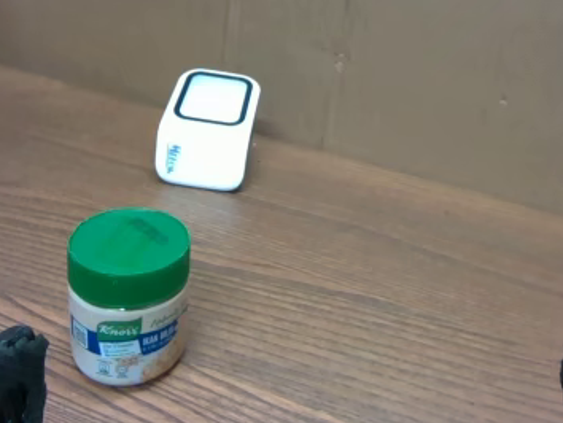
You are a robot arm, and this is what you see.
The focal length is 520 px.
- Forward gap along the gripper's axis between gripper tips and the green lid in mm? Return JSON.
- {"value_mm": 151}
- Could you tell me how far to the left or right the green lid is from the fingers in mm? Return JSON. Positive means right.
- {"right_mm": -99}
